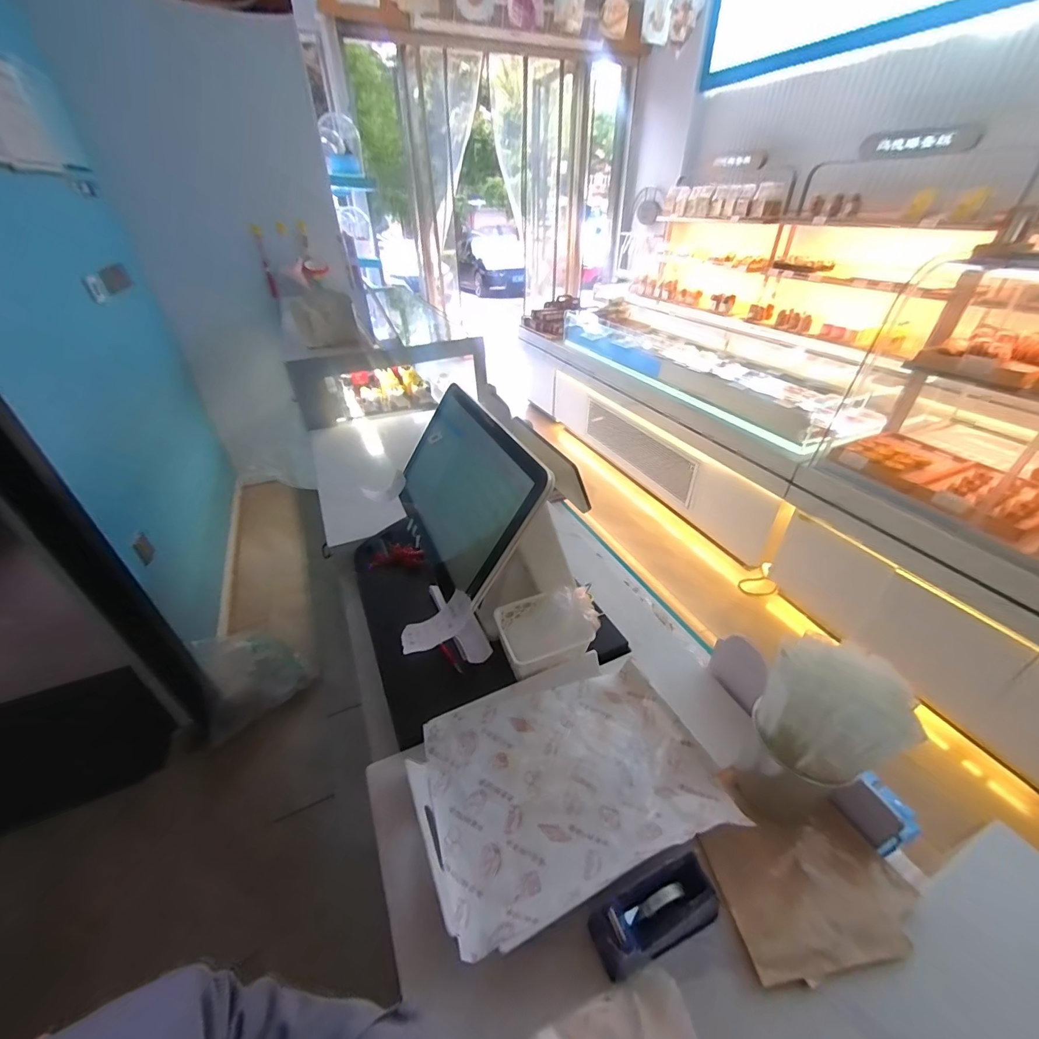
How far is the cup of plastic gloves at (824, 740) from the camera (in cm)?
53.7
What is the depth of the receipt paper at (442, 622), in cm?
58.9
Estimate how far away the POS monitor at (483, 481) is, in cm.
69.1
